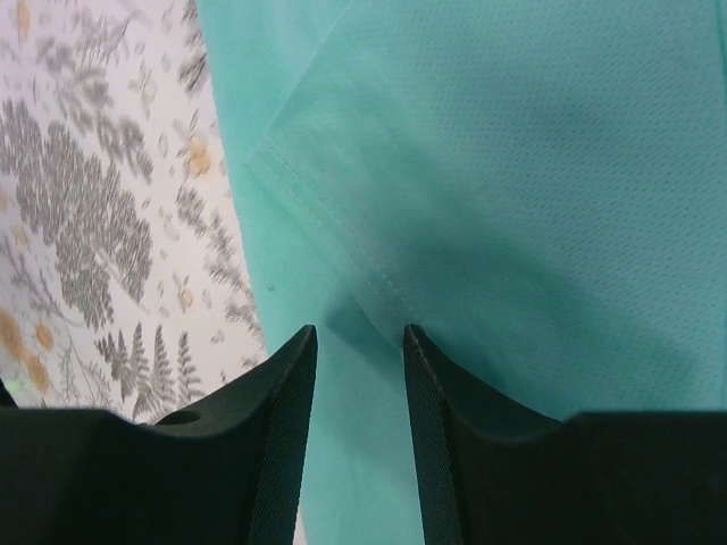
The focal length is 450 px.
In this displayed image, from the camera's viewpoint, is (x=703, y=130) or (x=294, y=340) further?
(x=294, y=340)

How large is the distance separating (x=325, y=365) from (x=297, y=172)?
70 mm

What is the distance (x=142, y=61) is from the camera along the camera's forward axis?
192mm

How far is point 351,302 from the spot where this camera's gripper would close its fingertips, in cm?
1.1

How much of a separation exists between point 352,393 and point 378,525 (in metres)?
0.053

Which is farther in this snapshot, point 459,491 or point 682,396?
point 682,396

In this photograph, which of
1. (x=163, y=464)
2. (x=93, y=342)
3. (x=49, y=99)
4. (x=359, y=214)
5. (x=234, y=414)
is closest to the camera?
(x=163, y=464)

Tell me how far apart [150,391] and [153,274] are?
7.1 cm

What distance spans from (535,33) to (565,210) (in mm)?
41

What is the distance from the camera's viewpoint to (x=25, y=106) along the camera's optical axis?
0.248 m

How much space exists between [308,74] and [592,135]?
91 mm

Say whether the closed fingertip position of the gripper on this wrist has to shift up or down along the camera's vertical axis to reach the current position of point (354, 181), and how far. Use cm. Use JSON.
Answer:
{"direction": "up", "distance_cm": 4.9}

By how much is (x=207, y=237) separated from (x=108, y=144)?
7.8 centimetres

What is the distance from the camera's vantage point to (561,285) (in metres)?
0.110

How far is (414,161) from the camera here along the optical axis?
12.7 centimetres

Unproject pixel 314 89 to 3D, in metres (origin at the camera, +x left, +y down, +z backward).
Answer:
(0.016, -0.062, -0.145)

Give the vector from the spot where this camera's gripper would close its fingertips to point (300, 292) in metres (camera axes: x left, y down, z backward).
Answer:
(0.022, -0.014, -0.017)

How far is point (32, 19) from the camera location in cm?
22.7

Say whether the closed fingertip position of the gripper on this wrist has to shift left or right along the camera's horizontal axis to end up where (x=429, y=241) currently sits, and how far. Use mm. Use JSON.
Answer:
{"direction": "right", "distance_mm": 21}

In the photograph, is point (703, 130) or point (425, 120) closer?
point (703, 130)

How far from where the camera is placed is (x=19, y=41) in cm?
23.7

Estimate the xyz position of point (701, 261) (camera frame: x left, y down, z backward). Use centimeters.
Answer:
(-7.1, -0.3, -9.2)

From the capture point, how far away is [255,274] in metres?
0.183

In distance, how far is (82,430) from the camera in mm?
33

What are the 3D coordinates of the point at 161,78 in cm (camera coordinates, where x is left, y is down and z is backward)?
(8.6, -8.5, -18.8)

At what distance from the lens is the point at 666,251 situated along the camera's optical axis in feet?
0.314

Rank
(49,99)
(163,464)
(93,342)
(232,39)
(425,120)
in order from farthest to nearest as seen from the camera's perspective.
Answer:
1. (93,342)
2. (49,99)
3. (232,39)
4. (425,120)
5. (163,464)
